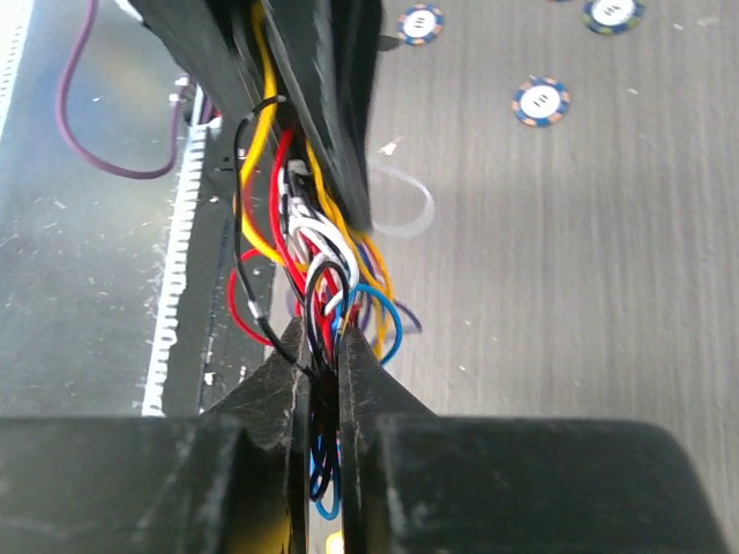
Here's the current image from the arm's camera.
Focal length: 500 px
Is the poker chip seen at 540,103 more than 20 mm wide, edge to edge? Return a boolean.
True

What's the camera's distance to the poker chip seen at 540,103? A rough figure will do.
390 mm

